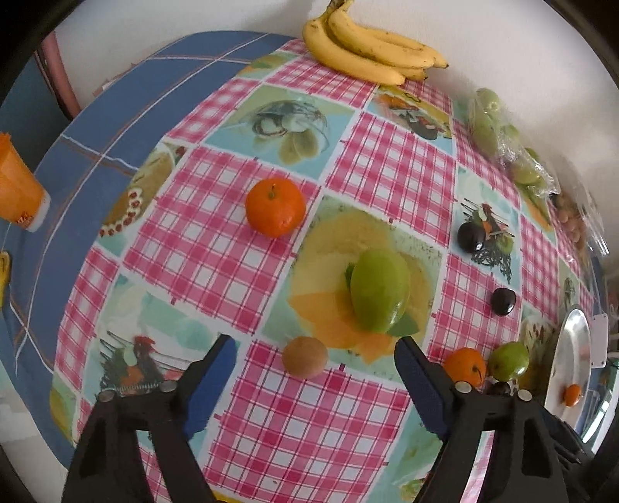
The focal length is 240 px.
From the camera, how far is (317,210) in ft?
0.583

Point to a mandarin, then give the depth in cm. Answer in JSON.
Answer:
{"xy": [276, 206], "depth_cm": 14.0}

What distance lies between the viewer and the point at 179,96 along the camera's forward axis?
0.650 ft

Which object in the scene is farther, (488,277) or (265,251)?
(488,277)

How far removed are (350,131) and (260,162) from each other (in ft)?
0.321

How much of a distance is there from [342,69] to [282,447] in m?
0.414

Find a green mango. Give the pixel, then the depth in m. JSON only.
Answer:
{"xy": [379, 290], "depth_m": 0.136}

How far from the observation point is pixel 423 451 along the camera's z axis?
0.452ft

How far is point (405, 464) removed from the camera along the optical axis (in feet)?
0.436

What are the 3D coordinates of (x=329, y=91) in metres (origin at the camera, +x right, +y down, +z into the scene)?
(0.018, -0.215, 0.223)

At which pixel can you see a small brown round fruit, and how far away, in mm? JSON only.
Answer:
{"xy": [305, 356], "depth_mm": 129}

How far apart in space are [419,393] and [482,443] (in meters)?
0.190

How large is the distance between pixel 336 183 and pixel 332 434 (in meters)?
0.192

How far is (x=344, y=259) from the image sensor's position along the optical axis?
17.1cm

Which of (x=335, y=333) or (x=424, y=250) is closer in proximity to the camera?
(x=335, y=333)

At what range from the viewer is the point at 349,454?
0.435ft

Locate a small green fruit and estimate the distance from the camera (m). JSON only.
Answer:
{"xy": [508, 360], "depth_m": 0.141}

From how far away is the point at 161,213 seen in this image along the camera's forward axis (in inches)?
6.27

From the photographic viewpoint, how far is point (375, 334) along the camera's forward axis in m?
0.160

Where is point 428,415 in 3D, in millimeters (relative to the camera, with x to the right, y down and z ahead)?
(41, 51, 66)

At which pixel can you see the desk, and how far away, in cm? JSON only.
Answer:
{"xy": [240, 271], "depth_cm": 15.8}

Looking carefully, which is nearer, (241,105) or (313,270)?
(313,270)

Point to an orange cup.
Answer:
[17,195]
